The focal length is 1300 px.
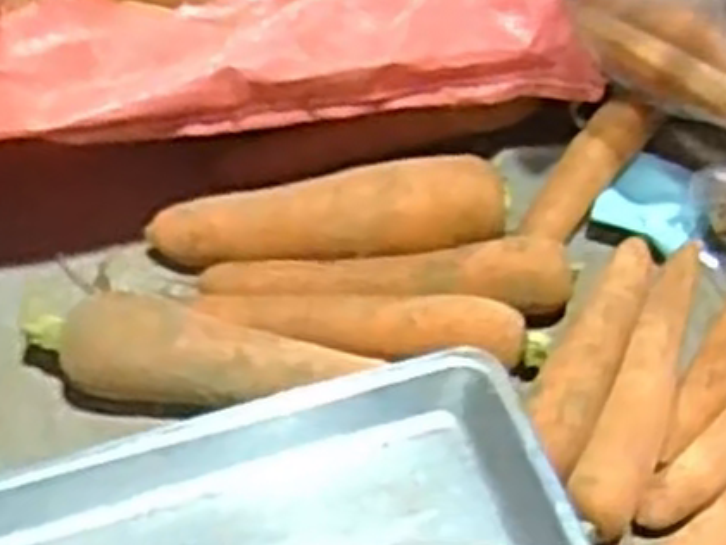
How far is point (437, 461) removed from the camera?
56.0 centimetres

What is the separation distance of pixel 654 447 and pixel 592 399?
42mm

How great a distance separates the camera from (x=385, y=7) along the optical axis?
78.8 cm

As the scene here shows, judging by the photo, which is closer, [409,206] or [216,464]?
[216,464]

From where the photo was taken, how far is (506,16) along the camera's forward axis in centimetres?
79.2

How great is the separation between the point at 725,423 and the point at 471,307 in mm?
154

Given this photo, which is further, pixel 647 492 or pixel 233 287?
pixel 233 287

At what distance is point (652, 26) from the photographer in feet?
2.750

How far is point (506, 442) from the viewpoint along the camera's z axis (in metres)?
0.559

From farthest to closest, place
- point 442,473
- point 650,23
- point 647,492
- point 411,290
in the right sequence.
point 650,23 > point 411,290 > point 647,492 > point 442,473

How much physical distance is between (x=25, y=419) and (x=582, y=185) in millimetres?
356

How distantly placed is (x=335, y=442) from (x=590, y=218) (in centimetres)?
30.8

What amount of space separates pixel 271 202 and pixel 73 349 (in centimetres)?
14.6

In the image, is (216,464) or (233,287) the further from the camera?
(233,287)

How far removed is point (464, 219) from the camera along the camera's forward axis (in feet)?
2.513

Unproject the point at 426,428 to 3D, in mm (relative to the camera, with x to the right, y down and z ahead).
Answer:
(28, 68, 568)

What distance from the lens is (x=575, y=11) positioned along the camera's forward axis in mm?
862

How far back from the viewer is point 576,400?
683 millimetres

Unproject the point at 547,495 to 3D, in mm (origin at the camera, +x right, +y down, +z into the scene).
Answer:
(78, 94, 542)

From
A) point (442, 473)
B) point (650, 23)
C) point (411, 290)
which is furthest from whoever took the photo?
point (650, 23)

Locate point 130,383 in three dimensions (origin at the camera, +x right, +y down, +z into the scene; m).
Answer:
(-0.123, 0.060, 0.712)

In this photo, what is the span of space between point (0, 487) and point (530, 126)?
454 mm

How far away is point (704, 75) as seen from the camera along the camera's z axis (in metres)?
0.785
